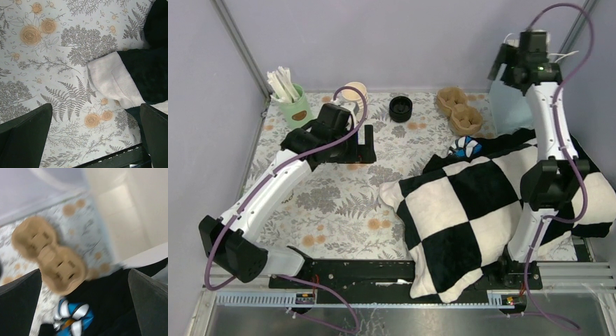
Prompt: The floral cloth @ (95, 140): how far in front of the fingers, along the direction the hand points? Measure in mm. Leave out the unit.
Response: 62

